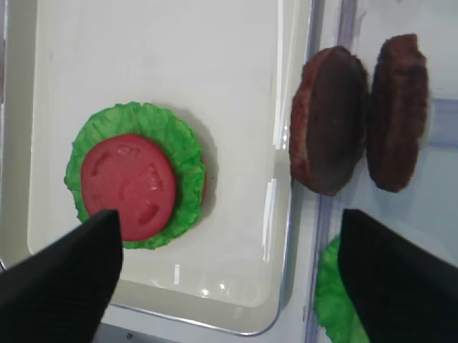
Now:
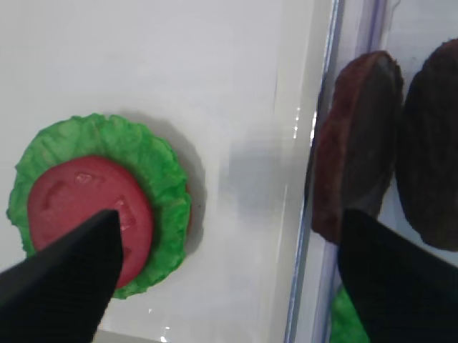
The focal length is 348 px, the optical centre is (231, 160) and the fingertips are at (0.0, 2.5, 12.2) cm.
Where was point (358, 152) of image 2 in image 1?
[321, 115]
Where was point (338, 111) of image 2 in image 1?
[304, 86]
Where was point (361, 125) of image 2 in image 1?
[323, 97]
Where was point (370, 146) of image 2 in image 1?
[334, 115]
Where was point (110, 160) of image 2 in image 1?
[143, 137]
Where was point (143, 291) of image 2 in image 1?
[168, 242]
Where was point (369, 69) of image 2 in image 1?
[326, 57]
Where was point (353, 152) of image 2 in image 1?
[316, 115]
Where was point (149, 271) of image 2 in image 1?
[173, 226]
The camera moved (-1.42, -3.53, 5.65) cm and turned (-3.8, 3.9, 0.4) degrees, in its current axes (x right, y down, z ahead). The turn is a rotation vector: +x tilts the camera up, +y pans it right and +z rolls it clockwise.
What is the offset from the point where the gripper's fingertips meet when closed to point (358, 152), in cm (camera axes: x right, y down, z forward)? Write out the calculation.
Match in image 1: (321, 115)
Lens distortion: small
Without the rotation = (321, 115) rotated by (3.8, -3.9, -0.4) degrees = (297, 92)
Disparity in x = 297 − 358 = -61 px
Pixels from centre = 297 − 231 = 66 px
Depth = (focal length × move right − pixels from centre × move ahead) / disparity = (348 × (-1.42) − 66 × 5.65) / (-61) = (-494.16 − 372.9) / (-61) = -867.06 / (-61) = 14.2 cm
Right of the camera = (x − centre x) × depth / focal length = (358 − 231) × 14.2 / 348 = 5.2 cm
Down from the camera = (y − centre y) × depth / focal length = (152 − 160) × 14.2 / 348 = -0.3 cm
From the fingertips = (right, down, depth) − fingertips = (5.2, -0.3, 14.2) − (0.0, 2.5, 12.2) = (5.2, -2.8, 2.0) cm
Between the fingers? no
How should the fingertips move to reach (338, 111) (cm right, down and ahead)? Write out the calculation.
Match in image 1: (304, 86)
Lens distortion: small
Without the rotation = (304, 86) rotated by (3.8, -3.9, -0.4) degrees = (280, 62)
Disparity in x = 280 − 338 = -58 px
Pixels from centre = 280 − 231 = 49 px
Depth = (focal length × move right − pixels from centre × move ahead) / disparity = (348 × (-1.42) − 49 × 5.65) / (-58) = (-494.16 − 276.85) / (-58) = -771.01 / (-58) = 13.3 cm
Right of the camera = (x − centre x) × depth / focal length = (338 − 231) × 13.3 / 348 = 4.1 cm
Down from the camera = (y − centre y) × depth / focal length = (111 − 160) × 13.3 / 348 = -1.9 cm
From the fingertips = (right, down, depth) − fingertips = (4.1, -1.9, 13.3) − (0.0, 2.5, 12.2) = (4.1, -4.4, 1.1) cm
Between the fingers? no
